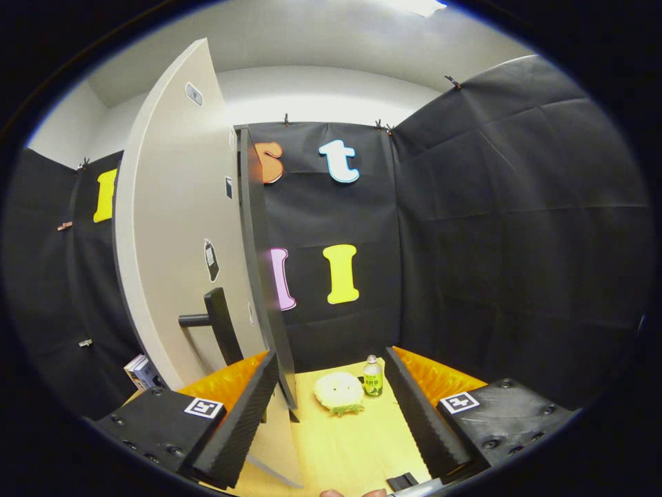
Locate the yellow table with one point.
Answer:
[353, 442]

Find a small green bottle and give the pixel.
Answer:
(372, 379)

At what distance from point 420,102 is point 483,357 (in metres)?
1.707

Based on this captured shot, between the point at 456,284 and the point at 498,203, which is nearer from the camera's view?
the point at 498,203

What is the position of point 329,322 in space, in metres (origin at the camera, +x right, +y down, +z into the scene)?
(-0.005, 0.388, 0.984)

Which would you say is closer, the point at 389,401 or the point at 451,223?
the point at 389,401

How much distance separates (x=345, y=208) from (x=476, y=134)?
0.662 meters

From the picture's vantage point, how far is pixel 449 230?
2.586 feet

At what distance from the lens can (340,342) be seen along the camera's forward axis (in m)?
0.997

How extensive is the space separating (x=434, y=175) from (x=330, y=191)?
0.460m

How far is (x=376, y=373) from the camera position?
0.561 meters

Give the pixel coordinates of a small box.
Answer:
[141, 373]

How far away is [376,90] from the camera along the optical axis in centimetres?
107.4

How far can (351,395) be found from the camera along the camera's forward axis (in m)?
0.548

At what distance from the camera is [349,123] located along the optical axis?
3.340 ft

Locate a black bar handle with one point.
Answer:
(218, 323)

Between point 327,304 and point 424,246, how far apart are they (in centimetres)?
52.5

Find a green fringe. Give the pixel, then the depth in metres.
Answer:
(345, 409), 0.519 metres

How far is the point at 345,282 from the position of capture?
3.295 feet

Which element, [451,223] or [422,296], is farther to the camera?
[422,296]

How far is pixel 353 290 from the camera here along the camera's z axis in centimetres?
101.4

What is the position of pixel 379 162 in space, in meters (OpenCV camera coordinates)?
(0.243, -0.498, 1.048)
